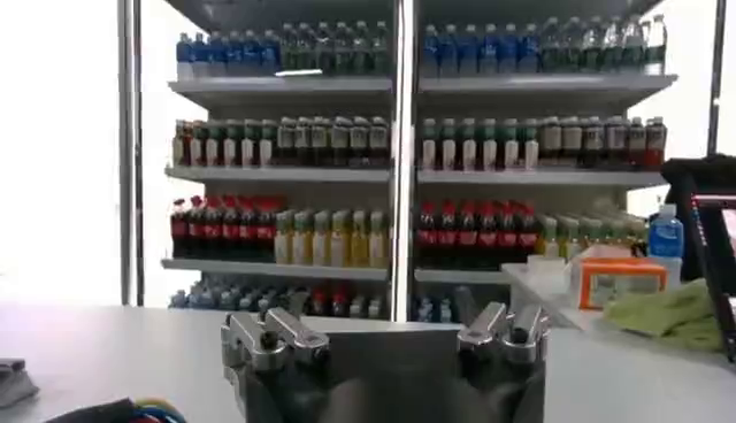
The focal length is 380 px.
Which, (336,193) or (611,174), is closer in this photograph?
(611,174)

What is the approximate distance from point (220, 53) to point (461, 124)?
996 millimetres

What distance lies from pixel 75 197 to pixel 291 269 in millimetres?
1749

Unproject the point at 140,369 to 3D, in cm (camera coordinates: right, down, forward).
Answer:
(-28.2, 18.4, 46.0)

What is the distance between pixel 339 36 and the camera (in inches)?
57.40

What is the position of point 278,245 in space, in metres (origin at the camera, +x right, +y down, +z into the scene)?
(-0.355, 0.101, 1.448)

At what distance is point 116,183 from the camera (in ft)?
7.313

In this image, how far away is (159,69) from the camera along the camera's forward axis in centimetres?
214.5

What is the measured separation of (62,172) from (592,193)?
2.906 metres

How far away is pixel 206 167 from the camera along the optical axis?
4.895 feet

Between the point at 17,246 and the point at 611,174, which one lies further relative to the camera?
the point at 17,246

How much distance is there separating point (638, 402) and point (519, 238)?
3.215ft

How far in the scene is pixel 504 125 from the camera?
1.376 metres

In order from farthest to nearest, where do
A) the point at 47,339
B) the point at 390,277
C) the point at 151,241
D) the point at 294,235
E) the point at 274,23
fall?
the point at 151,241
the point at 274,23
the point at 294,235
the point at 390,277
the point at 47,339

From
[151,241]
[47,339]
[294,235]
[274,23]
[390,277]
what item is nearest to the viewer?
[47,339]

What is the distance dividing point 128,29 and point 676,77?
2.674 meters

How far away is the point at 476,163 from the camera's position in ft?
4.633

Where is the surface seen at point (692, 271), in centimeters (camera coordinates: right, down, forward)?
(79.2, 13.1, 93.0)

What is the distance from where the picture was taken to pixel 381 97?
1513mm

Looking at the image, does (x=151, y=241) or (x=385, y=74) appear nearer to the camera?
(x=385, y=74)

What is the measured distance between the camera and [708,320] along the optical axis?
1.875ft

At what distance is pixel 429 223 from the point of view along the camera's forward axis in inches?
54.96

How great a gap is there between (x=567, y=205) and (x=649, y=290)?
1014mm
